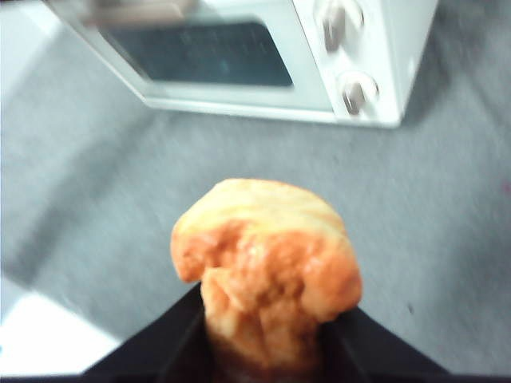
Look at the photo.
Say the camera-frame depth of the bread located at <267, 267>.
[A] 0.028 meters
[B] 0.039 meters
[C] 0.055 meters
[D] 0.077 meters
[D] 0.077 meters
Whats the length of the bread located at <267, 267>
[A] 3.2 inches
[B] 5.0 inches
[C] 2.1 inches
[C] 2.1 inches
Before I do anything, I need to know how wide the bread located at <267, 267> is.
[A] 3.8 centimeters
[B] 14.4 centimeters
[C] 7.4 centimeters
[A] 3.8 centimeters
